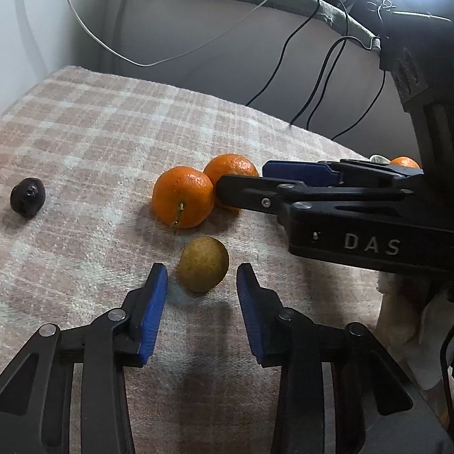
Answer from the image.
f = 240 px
If I put my fingers on the right side of the dark round fruit at (28, 197), from the camera's view, are they between the dark round fruit at (28, 197) and the tiny orange fruit at (182, 195)? -> yes
Suppose the green-brown fruit at (203, 263) gets packed so it sits right over the dark round fruit at (28, 197). In the photo, does the green-brown fruit at (203, 263) move right or left? -> left
